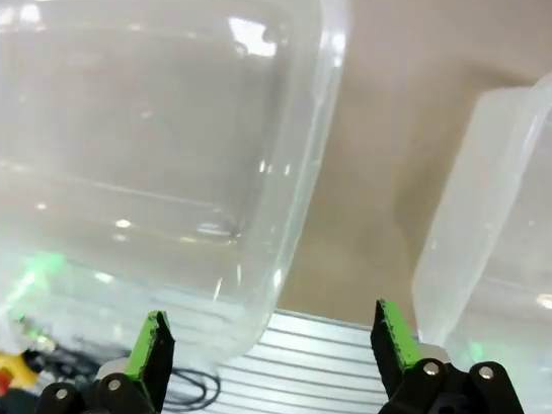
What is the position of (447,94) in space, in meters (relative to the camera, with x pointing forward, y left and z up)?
(0.218, -0.113, 0.075)

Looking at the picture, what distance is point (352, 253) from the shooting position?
0.866 feet

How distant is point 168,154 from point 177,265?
0.088 meters

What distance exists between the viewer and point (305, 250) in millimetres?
266

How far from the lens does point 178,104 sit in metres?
0.232

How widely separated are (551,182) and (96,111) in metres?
0.346

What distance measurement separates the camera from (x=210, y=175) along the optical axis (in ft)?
0.816

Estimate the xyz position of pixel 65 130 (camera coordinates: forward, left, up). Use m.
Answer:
(0.240, 0.156, 0.060)

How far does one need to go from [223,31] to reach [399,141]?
13.3cm

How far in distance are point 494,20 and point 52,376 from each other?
0.769 meters

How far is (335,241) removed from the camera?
261 mm

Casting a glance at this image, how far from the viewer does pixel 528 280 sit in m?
0.264

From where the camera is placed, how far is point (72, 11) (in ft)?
0.685

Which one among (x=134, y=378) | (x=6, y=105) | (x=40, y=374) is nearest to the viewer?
(x=134, y=378)

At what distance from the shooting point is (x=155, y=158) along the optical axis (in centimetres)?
24.6

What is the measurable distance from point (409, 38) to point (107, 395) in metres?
0.240

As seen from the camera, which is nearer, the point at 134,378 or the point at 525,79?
the point at 134,378

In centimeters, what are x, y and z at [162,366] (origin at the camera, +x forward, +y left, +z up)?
(11.6, 4.0, -5.6)

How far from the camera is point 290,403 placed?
0.530 metres

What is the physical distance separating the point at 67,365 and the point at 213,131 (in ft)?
1.671

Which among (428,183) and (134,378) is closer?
(134,378)

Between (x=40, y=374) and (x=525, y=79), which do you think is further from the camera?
(x=40, y=374)

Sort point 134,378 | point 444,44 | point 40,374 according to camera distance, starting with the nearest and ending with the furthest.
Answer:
1. point 134,378
2. point 444,44
3. point 40,374
